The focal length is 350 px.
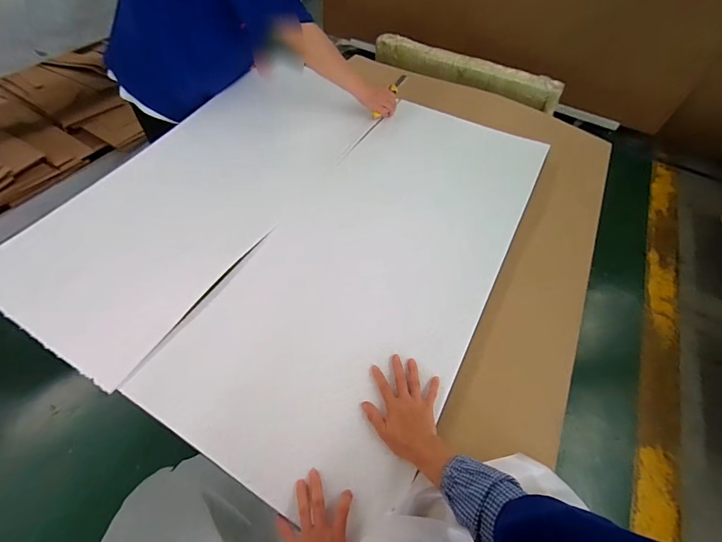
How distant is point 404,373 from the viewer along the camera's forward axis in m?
0.613

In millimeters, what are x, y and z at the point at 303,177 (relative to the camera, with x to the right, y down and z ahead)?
(-166, -271, 1005)

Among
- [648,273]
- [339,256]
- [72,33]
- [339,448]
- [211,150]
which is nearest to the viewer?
[339,448]

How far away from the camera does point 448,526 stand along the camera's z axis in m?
0.467

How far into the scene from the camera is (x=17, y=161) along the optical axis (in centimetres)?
155.6

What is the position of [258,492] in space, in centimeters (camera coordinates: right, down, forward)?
(-15.0, 32.6, 51.1)

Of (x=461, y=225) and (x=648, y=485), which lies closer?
(x=461, y=225)

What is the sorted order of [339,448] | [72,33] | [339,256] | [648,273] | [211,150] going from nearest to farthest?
[339,448]
[339,256]
[211,150]
[72,33]
[648,273]

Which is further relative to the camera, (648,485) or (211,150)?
(648,485)

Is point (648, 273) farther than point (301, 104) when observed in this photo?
Yes

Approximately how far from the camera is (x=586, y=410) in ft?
4.948

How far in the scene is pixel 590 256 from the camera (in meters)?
0.884

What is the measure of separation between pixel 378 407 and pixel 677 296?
7.584 feet

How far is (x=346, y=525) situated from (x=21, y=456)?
1.453m

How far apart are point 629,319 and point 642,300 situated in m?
0.206

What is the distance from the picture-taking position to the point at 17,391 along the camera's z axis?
131.5 centimetres

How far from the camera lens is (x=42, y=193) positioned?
1649 mm

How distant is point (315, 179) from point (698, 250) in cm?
247.3

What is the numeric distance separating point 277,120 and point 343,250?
0.497m

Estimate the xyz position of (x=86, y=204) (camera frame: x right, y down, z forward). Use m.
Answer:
(-0.677, -0.164, 0.858)

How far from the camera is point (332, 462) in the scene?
0.546 meters

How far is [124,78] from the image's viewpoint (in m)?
1.038

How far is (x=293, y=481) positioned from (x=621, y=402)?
161.9 centimetres
